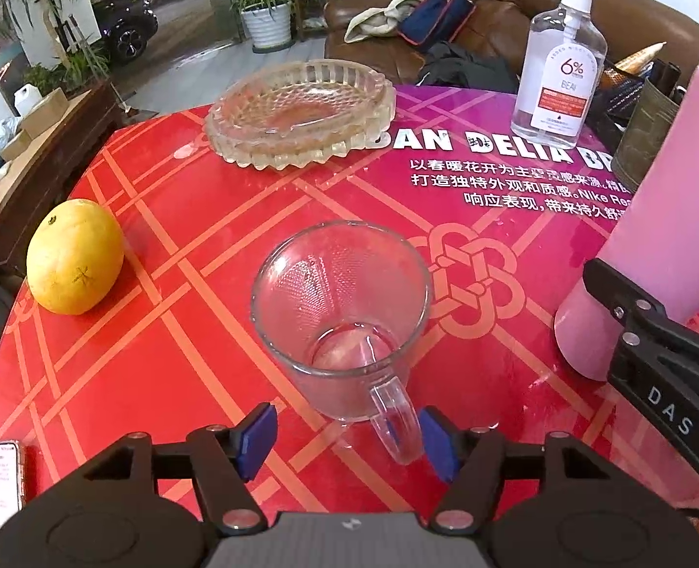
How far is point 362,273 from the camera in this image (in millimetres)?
161

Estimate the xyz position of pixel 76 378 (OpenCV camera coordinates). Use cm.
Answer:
(-21.8, 6.7, 22.2)

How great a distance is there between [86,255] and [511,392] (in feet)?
1.002

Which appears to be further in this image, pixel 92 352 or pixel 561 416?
pixel 92 352

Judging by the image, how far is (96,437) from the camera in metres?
0.196

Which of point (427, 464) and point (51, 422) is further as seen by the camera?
point (51, 422)

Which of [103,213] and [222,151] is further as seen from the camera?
[222,151]

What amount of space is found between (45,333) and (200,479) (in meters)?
0.308

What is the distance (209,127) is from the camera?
0.314m

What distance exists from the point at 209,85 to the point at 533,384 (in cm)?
270.5

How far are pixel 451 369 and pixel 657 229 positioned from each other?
0.471 ft

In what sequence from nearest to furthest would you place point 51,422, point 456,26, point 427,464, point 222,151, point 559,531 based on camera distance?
point 559,531 → point 427,464 → point 51,422 → point 222,151 → point 456,26

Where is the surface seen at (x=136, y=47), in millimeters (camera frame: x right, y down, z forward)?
(-2318, -2714, 2880)

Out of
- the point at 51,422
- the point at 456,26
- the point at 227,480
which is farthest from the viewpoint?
the point at 456,26

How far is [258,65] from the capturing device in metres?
2.273

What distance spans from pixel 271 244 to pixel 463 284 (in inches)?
5.72

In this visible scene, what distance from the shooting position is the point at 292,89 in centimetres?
38.5

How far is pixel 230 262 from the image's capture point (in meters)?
0.270

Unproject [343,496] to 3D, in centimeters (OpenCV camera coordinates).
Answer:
(-0.3, 11.5, 17.5)

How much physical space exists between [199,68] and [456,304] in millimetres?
3181

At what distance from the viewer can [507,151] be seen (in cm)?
32.5

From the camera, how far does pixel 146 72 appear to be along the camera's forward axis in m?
2.740

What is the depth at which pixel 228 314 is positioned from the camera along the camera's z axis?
24.5cm
